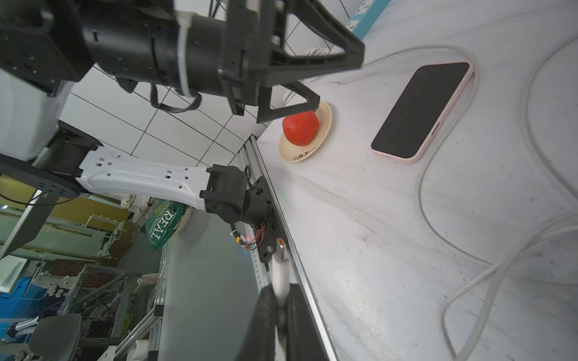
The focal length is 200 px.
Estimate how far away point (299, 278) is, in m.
0.337
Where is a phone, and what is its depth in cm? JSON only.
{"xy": [438, 81], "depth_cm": 29.0}
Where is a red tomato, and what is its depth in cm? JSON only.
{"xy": [299, 124], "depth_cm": 41.7}
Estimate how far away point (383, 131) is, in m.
0.322
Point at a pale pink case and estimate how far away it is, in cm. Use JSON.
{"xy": [420, 152], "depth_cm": 27.3}
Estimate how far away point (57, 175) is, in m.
0.295
